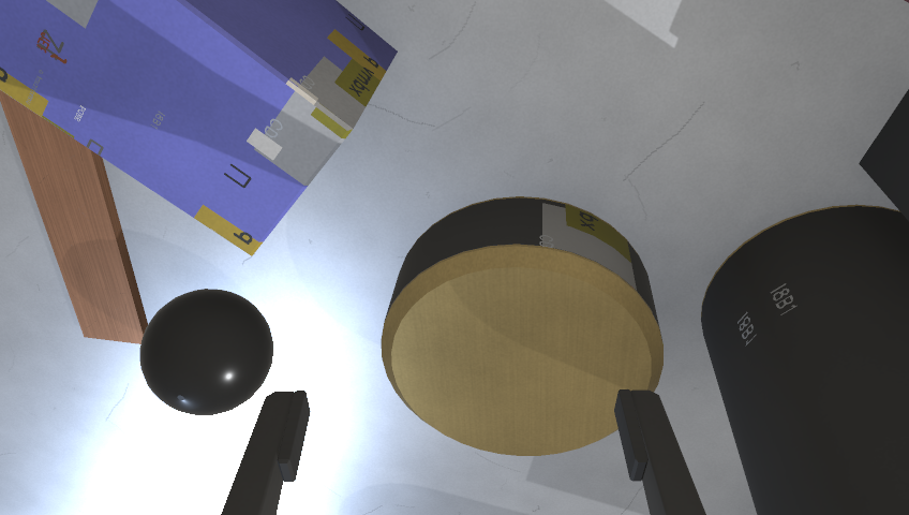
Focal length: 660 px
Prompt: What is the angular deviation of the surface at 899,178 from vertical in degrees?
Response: 0°.

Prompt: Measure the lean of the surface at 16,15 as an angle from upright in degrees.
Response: 90°.

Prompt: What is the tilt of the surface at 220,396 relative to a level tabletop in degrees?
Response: 34°.

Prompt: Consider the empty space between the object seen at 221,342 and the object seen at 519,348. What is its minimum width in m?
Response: 0.043 m.

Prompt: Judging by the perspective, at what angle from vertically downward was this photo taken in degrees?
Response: 35°.

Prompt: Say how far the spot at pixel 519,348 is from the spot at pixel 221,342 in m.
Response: 0.094 m.

